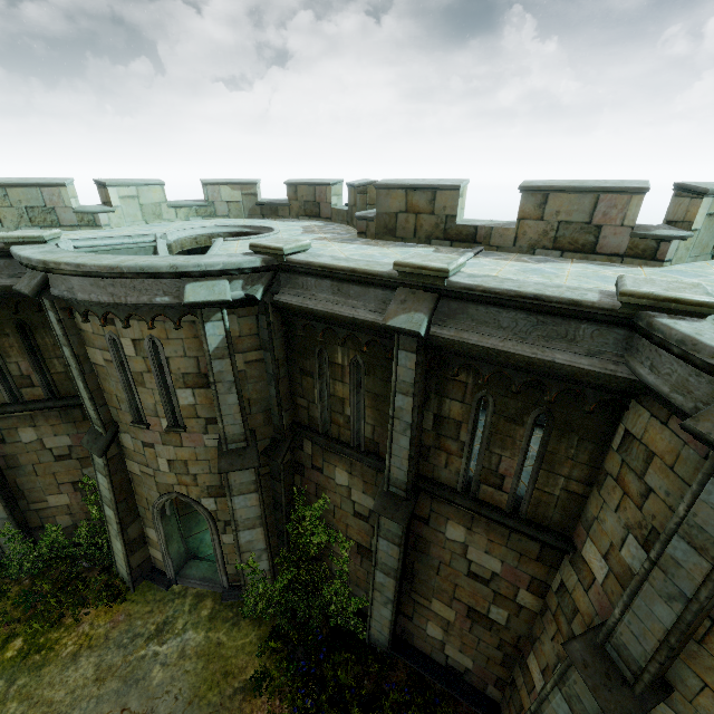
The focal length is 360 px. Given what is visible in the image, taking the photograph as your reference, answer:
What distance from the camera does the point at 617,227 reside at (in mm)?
7301

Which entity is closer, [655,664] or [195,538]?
[655,664]

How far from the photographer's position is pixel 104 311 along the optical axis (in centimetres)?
778

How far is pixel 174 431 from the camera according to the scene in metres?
8.98

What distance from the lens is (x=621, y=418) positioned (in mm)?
5363

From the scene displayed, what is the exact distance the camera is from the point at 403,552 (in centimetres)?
824

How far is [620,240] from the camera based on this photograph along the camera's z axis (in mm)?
7355

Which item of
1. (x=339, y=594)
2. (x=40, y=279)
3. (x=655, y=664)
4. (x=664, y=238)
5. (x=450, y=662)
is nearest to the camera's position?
(x=655, y=664)

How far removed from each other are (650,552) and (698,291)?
326cm

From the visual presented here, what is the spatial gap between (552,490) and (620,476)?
1330mm

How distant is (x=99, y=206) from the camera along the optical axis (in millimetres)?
12180

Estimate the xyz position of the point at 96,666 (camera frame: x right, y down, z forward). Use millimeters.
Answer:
(-7057, 8387, 9672)

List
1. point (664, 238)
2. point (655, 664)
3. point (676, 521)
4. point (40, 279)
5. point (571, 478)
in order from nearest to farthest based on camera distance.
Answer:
1. point (676, 521)
2. point (655, 664)
3. point (571, 478)
4. point (664, 238)
5. point (40, 279)

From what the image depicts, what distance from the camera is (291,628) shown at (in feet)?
33.7

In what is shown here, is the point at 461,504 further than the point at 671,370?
Yes

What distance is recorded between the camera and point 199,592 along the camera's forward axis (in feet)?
37.8

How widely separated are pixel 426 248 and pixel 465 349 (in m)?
4.12

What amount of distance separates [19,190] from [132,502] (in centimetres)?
1035

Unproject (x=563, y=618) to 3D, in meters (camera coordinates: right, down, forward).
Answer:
(3.85, 4.87, 6.64)

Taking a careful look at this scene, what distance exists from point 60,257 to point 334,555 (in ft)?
33.3

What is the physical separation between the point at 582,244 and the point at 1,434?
16.6 meters

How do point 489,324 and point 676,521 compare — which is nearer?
point 676,521

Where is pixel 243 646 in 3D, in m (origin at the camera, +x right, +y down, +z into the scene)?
(-3.21, 8.20, 10.11)
